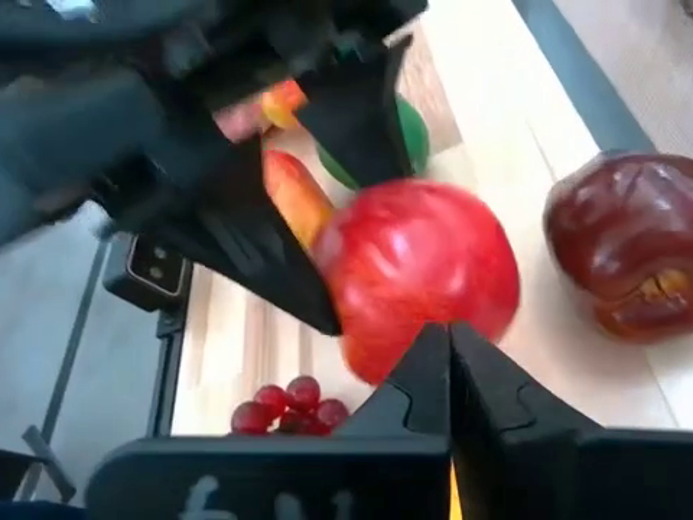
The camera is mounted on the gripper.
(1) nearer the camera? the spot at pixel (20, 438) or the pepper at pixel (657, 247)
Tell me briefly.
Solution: The pepper at pixel (657, 247) is closer.
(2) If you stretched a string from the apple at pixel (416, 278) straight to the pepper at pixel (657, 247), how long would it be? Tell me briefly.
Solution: ~8.6 centimeters
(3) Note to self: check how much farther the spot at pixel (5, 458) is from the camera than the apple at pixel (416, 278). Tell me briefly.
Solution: I'd say 135.9 centimeters.
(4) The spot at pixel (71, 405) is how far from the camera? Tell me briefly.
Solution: It's roughly 175.4 centimeters from the lens.
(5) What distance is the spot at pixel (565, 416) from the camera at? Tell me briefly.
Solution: Depth: 6.1 centimeters.
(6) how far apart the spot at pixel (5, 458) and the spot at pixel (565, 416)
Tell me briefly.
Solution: The distance is about 187.8 centimeters.
